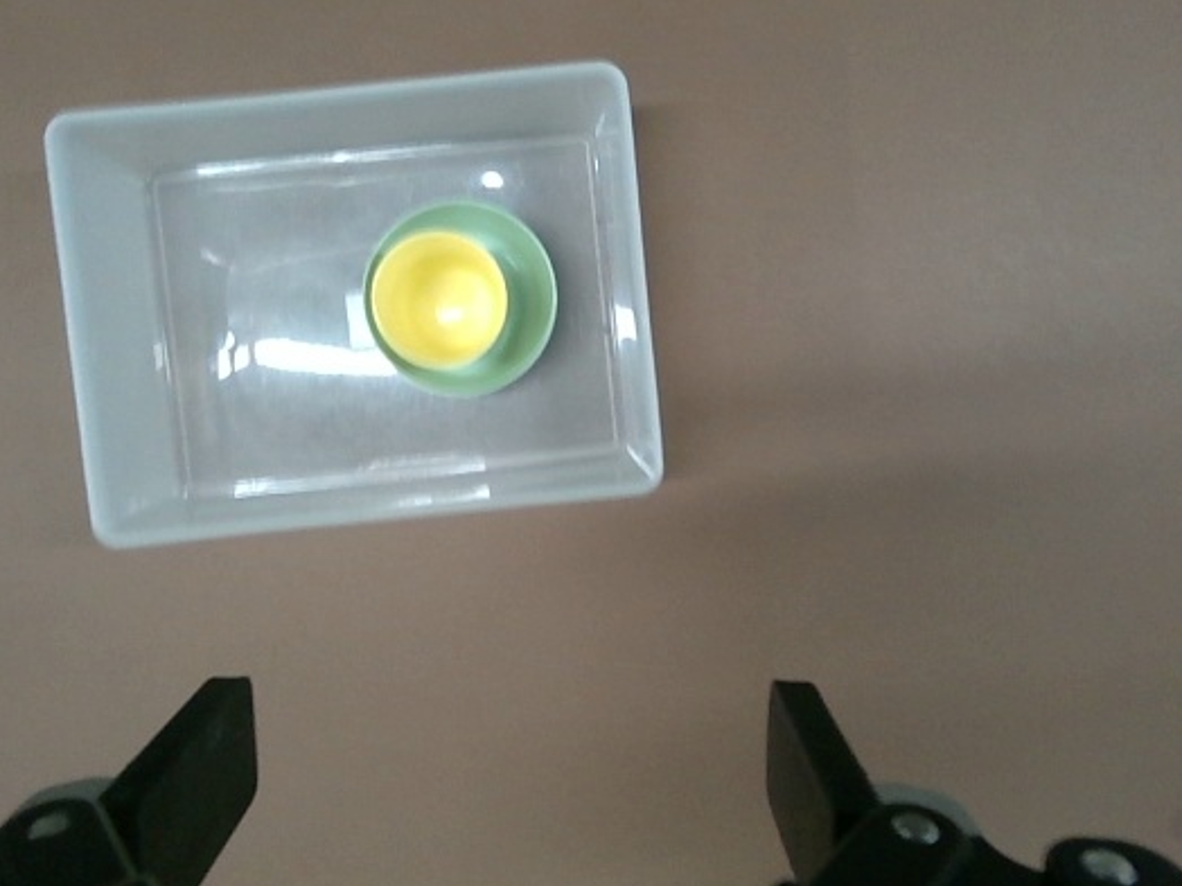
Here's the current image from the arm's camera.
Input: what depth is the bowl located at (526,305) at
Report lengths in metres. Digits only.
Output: 0.534
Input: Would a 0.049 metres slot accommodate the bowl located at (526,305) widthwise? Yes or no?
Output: No
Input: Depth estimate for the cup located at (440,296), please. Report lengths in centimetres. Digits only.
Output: 50.1
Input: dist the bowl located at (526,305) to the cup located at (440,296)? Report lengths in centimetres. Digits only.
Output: 5.8
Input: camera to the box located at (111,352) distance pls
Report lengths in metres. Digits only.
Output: 0.511
